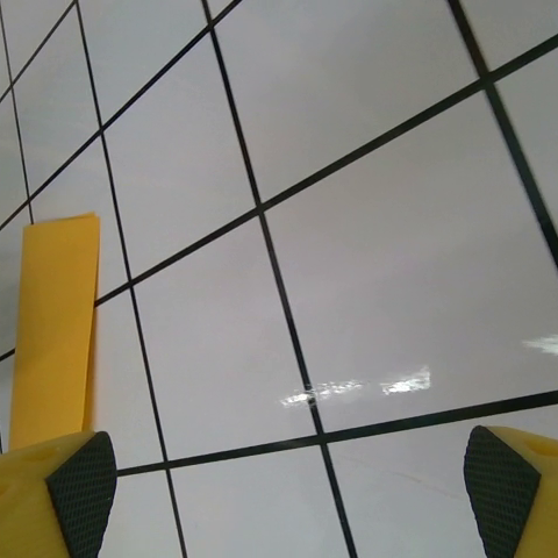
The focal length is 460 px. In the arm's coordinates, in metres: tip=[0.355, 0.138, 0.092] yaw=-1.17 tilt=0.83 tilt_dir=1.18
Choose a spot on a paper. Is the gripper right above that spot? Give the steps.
Paper: at (57, 337)
Going straight down, the gripper lands at: (432, 398)
Error right in the image ≈ -0.250 m
Error up in the image ≈ 0.019 m
Image right, in the arm's axes = (cos(yaw), sin(yaw)) = (cos(-1.17), sin(-1.17)) = (0.390, -0.921)
Image up, in the arm's axes = (-sin(yaw), cos(yaw)) = (0.921, 0.390)
Move = error right × image right + error up × image up = -0.250 × (0.390, -0.921) + 0.019 × (0.921, 0.390) = (-0.080, 0.238) m
New position = tip + move = (0.355, 0.138) + (-0.080, 0.238) = (0.275, 0.376) m
Distance to move = √((-0.080)² + 0.238²) = 0.251 m
Lined up (within 0.02 m)? 0.251 ≥ 0.02, so no
